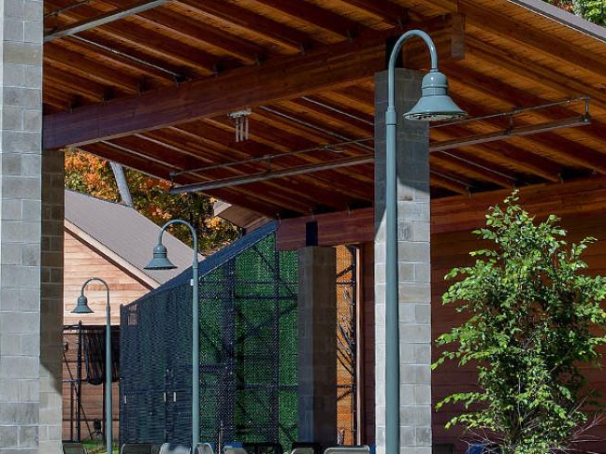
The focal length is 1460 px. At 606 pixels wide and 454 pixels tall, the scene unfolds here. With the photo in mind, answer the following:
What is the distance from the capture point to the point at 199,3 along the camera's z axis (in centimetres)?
1547

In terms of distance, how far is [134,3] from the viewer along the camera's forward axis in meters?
16.0

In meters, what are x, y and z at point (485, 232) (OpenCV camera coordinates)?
(1.75, 0.05, 14.08)

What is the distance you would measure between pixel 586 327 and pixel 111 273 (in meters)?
23.3

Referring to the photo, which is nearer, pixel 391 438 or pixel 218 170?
pixel 391 438

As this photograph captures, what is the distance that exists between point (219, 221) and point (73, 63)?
2693 centimetres

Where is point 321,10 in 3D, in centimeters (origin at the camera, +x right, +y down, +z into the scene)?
(19, -227, 1535)

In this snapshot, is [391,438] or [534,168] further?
[534,168]

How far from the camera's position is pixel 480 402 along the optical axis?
2096cm

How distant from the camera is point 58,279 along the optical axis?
1892 cm

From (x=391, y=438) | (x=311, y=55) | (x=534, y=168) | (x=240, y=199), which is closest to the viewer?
(x=391, y=438)

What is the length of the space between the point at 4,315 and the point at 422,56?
516 centimetres

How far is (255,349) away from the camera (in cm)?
2560

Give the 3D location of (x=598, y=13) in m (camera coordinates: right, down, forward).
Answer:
(5.99, -4.33, 29.77)

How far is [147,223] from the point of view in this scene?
140 ft

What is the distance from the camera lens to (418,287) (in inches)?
571

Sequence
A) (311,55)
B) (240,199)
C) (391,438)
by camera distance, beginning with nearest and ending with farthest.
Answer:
(391,438)
(311,55)
(240,199)

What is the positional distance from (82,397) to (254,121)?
18.7 metres

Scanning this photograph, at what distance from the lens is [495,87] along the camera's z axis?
16.7m

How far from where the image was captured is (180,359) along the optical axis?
1041 inches

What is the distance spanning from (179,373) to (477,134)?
32.7 feet

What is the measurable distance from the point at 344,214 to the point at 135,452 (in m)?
5.95

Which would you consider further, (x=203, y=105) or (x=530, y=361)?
(x=203, y=105)
